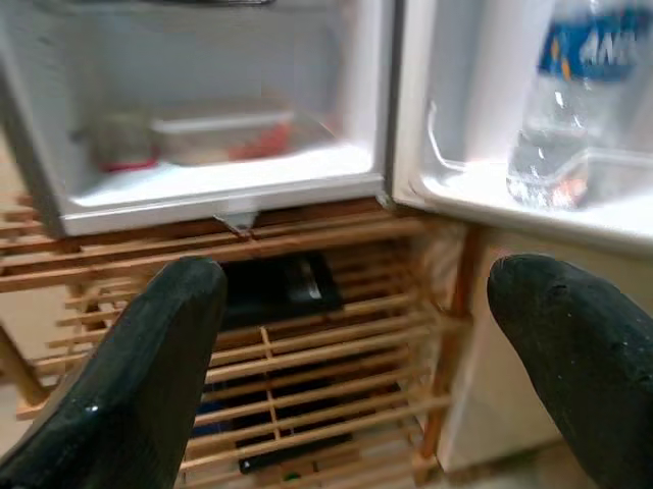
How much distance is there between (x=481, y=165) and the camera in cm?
36.1

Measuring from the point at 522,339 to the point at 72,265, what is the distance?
1.480 feet

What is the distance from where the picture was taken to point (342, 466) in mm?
841

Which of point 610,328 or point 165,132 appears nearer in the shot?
point 610,328

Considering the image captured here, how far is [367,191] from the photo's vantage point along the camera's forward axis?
507mm

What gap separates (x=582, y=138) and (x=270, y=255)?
0.295 m

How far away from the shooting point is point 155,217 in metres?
0.455

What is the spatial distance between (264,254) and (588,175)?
0.974 ft

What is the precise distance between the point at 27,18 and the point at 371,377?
0.720 m

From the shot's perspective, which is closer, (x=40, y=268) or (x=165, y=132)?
(x=40, y=268)

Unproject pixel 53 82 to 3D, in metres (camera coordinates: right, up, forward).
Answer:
(-0.310, 0.180, 0.464)

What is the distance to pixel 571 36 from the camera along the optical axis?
0.251m

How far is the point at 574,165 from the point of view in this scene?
0.964 feet

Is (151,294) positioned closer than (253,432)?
Yes

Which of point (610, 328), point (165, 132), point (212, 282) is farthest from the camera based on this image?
point (165, 132)

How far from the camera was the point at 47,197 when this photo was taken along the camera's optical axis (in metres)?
0.422

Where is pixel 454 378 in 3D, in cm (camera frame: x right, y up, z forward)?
(21.4, -23.3, 68.8)

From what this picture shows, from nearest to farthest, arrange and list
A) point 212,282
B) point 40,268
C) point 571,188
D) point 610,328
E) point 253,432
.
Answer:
point 610,328, point 212,282, point 571,188, point 40,268, point 253,432

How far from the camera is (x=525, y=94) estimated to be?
0.322 m

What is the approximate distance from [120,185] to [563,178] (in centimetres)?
44.8

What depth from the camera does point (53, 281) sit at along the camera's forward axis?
15.68 inches

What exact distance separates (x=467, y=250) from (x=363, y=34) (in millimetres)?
282

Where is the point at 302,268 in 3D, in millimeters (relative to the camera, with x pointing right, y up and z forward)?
(-38, -45, 646)
